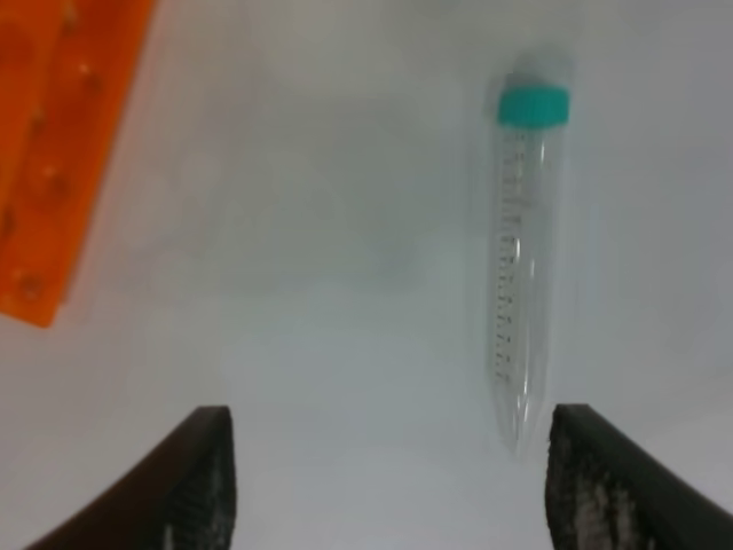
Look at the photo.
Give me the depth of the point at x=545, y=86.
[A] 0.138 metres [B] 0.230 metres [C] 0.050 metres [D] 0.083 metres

[B] 0.230 metres

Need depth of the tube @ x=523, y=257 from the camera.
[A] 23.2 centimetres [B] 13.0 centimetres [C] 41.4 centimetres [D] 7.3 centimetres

[A] 23.2 centimetres

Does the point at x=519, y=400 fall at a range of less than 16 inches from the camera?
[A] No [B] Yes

[B] Yes

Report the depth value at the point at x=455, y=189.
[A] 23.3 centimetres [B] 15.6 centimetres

[A] 23.3 centimetres

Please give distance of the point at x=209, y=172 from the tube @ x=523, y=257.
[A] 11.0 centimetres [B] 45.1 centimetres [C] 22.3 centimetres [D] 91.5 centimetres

[A] 11.0 centimetres

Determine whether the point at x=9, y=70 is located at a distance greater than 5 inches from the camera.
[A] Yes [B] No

[A] Yes

